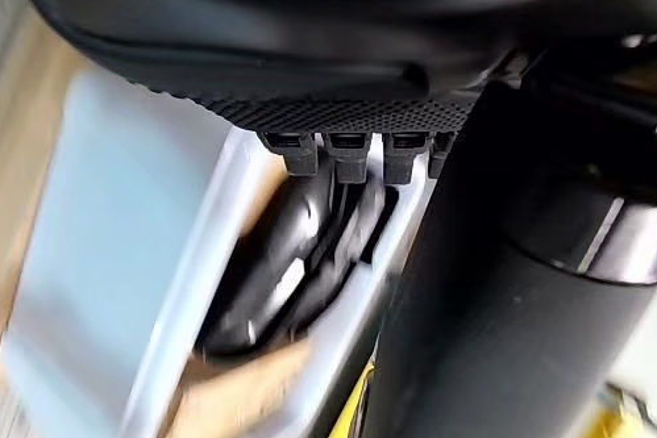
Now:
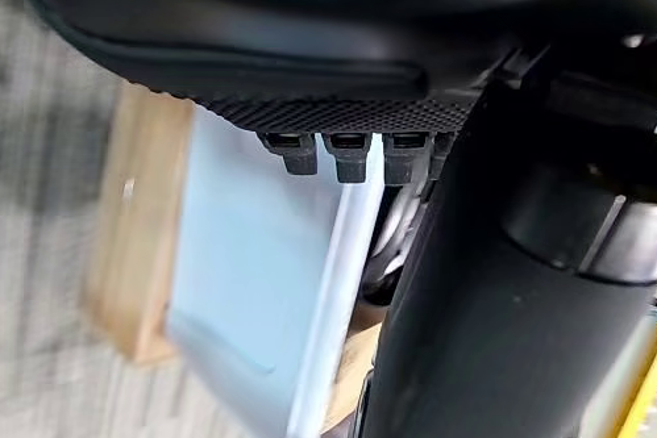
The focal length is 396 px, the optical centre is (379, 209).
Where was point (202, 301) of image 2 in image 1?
[30, 341]
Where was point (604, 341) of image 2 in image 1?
on the gripper
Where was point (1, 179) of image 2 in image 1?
out of view
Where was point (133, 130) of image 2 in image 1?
out of view
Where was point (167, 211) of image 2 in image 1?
[7, 239]
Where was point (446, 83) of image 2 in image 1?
on the gripper
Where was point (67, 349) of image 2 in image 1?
out of view
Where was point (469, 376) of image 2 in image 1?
on the gripper
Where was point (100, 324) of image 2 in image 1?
out of view
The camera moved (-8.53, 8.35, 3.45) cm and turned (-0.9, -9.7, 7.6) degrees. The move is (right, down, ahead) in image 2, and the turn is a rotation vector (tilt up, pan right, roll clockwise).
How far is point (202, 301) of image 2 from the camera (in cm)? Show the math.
Match in image 1: (30, 341)
Lens distortion: small
Without the rotation = (30, 341) rotated by (0.9, 9.7, -7.6) degrees = (153, 355)
Shift in y = 355 - 301 = 54 px
Pixels from centre = 355 - 209 = 146 px
Depth = (focal length * move down - pixels from centre * move ahead) / shift = (396 * 8.35 - 146 * 3.45) / 54 = (3306.6 - 503.7) / 54 = 2802.9 / 54 = 51.9 cm
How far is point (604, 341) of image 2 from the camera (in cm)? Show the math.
Match in image 1: it moves with the camera, so can't triangulate
Depth by eye ~ 5.7 cm
